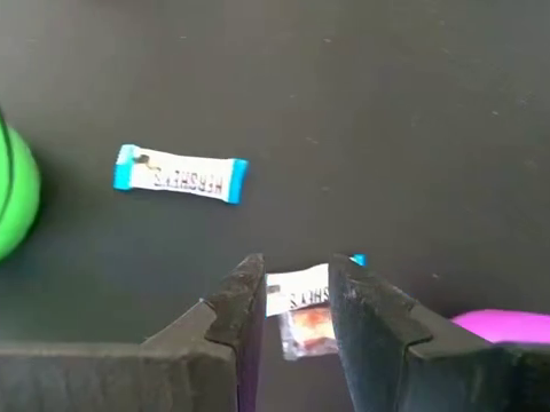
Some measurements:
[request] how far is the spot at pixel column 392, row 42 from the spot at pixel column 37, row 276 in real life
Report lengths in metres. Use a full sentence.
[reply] The spot at pixel column 37, row 276 and the spot at pixel column 392, row 42 sit about 0.343 metres from each other.
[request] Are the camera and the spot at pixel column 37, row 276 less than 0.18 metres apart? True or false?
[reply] false
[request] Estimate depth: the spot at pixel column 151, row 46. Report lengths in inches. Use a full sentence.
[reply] The camera sees the spot at pixel column 151, row 46 at a depth of 11.6 inches.
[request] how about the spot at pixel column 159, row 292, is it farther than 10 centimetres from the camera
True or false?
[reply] true
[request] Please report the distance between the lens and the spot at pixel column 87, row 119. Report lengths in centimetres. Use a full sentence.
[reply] In camera coordinates, the spot at pixel column 87, row 119 has a depth of 28.1 centimetres.
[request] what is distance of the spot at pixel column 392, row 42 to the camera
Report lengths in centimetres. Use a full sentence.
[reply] Along the camera's viewing axis, the spot at pixel column 392, row 42 is 32.6 centimetres out.
